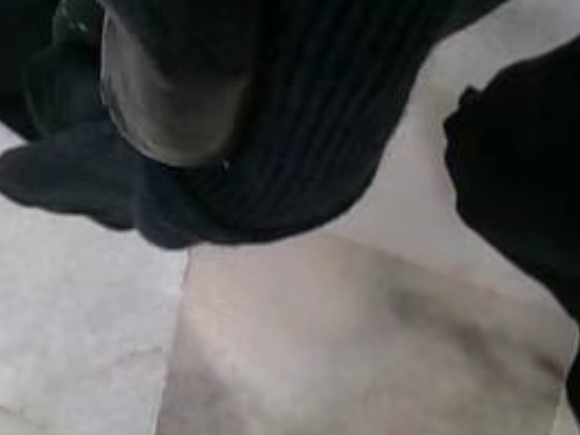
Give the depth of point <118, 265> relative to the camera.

Point <118, 265> appears at a camera distance of 628 mm.

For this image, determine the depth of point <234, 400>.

Relative to the camera, point <234, 400> sits at a depth of 658 mm.

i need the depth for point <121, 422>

Seen from the camera, point <121, 422> lies at a depth of 649 mm.

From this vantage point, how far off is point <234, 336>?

Point <234, 336> has a depth from the camera of 649 mm.

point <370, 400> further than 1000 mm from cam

No

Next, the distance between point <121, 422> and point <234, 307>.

Measured in 3D, the distance from point <121, 422> to point <234, 307> is 121 mm.

